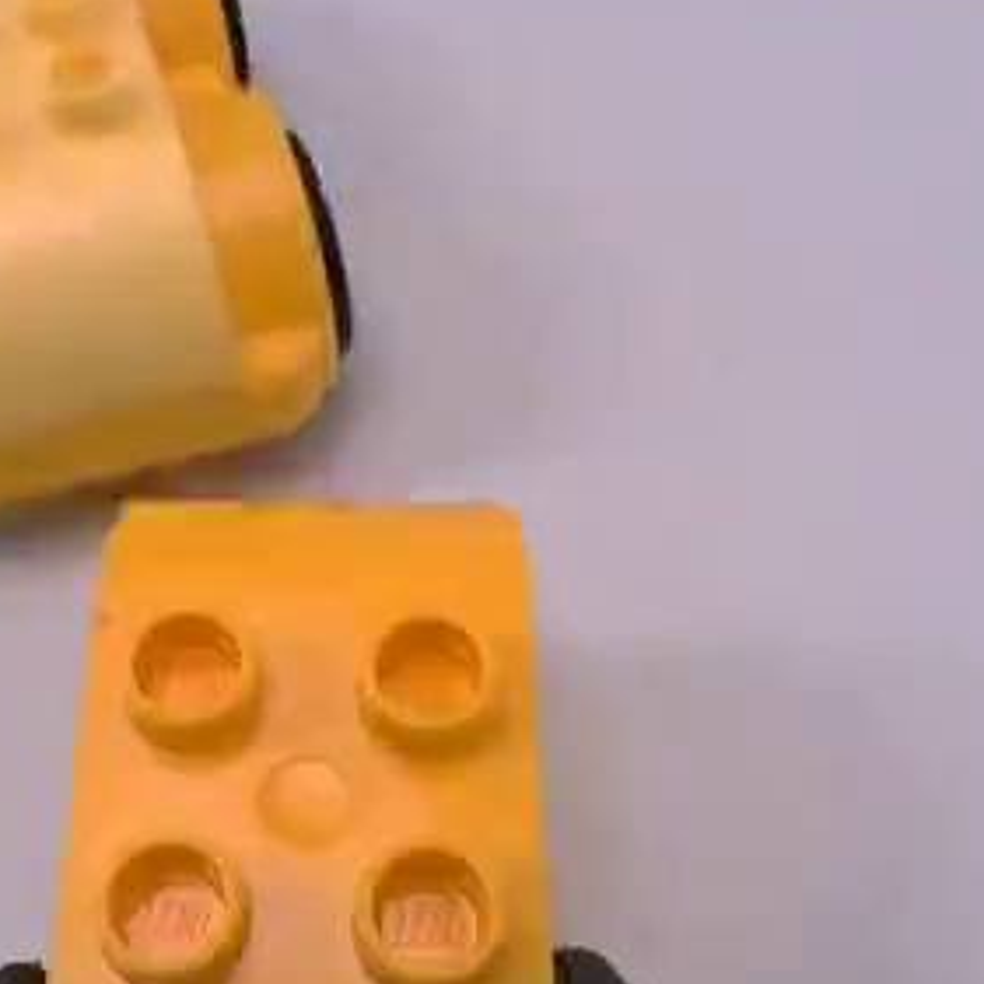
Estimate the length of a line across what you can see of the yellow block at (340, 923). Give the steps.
True span ≈ 3.1 cm
Edges: (61, 920), (548, 926)
Span in the image = √((548 − 61)² + (926 − 920)²) = 487 px
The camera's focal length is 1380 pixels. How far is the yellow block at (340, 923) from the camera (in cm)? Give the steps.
Depth = focal length × true span ÷ span in the image = 1380 × 3.1 ÷ 487 = 8.8 cm
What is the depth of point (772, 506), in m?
0.15
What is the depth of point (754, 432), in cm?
16.0
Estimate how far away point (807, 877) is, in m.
0.13
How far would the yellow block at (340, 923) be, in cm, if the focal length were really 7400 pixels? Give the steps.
Depth = focal length × true span ÷ span in the image = 7400 × 3.1 ÷ 487 = 47.1 cm
